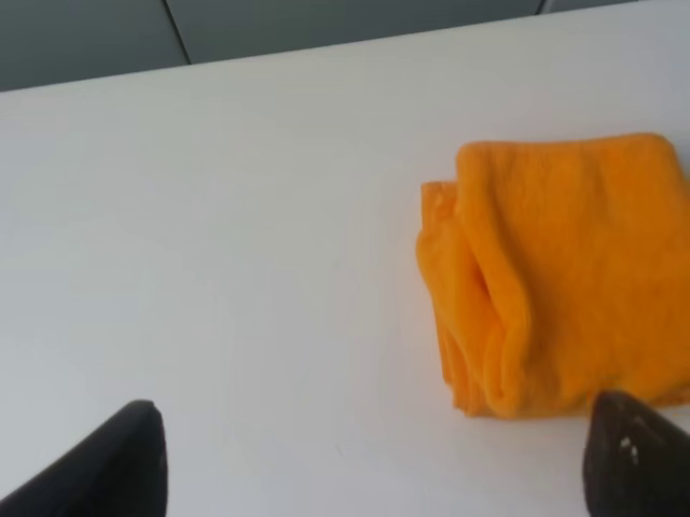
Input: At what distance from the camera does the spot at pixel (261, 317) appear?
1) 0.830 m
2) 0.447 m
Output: 2
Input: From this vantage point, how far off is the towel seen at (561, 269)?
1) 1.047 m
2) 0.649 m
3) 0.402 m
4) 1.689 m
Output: 3
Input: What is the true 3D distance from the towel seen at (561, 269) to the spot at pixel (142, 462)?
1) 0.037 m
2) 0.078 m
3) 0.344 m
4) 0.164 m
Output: 3
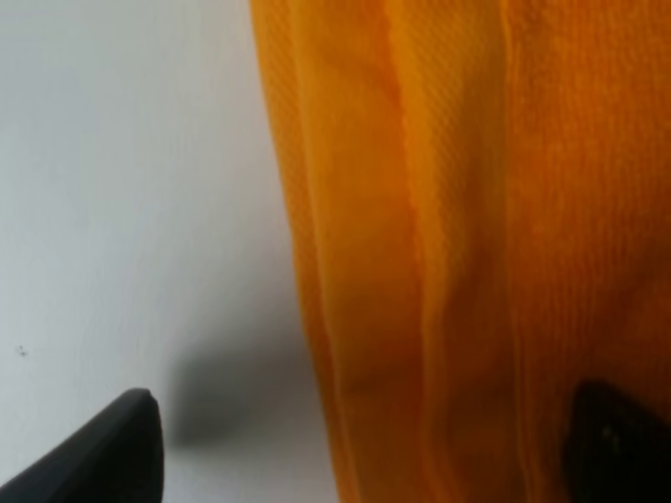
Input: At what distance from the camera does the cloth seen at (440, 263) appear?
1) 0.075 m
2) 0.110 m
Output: 2
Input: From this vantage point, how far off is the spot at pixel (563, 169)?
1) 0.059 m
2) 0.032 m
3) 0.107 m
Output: 3
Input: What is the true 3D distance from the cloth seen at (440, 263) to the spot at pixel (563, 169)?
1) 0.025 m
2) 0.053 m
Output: 1
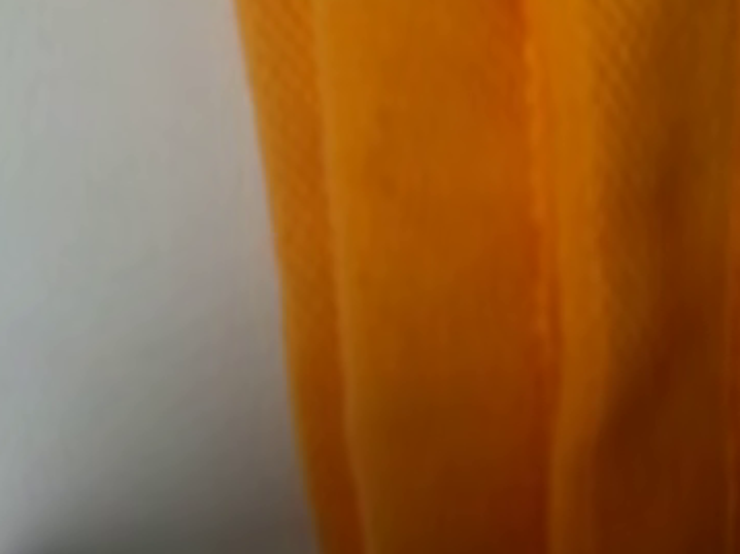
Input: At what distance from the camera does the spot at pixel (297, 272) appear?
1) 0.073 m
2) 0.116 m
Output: 2
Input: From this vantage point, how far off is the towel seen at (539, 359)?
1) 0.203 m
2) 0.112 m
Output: 2
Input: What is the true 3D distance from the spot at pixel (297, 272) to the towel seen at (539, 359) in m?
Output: 0.023 m
